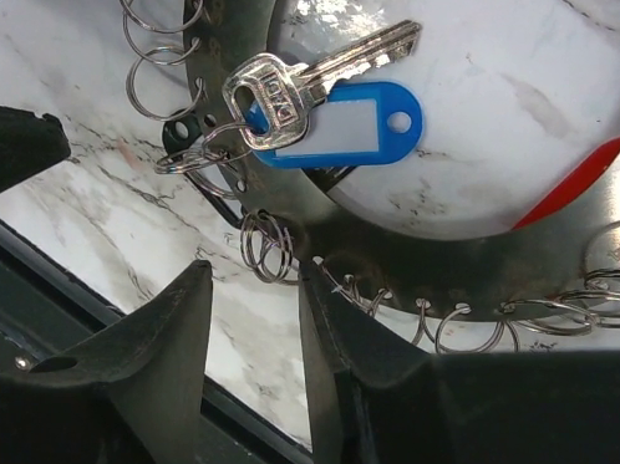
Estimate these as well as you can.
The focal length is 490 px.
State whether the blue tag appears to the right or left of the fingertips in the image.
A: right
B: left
A
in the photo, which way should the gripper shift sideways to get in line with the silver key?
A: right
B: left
A
